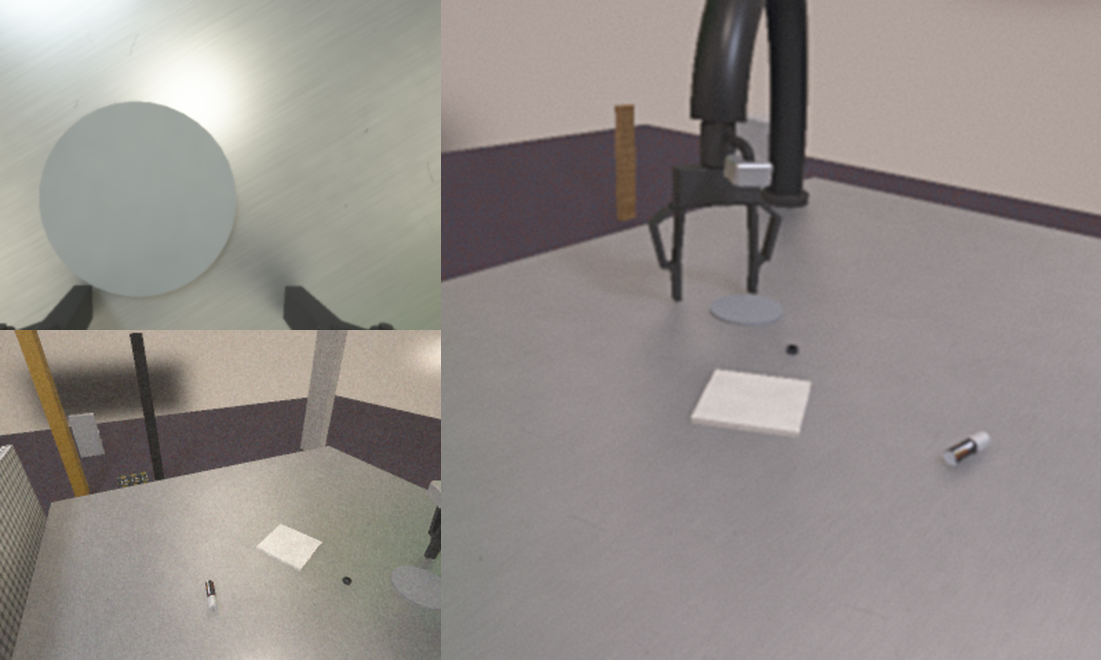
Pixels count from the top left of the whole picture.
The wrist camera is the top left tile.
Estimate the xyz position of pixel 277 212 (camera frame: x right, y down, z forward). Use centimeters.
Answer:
(2.7, 2.3, 16.6)

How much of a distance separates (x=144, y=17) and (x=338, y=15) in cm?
8.8

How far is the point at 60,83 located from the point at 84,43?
0.021 meters

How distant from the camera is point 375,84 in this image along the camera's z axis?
173 mm

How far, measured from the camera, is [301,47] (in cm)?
16.8

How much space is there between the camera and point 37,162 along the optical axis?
0.492ft

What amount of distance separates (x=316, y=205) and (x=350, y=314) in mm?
57

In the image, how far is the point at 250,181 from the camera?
0.539 feet

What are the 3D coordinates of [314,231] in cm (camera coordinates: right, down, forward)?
(4.5, 3.3, 16.8)

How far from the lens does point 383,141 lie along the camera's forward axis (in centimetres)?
17.4

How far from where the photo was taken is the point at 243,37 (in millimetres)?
164

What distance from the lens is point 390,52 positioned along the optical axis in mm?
174

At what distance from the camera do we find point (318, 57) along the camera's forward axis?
169mm
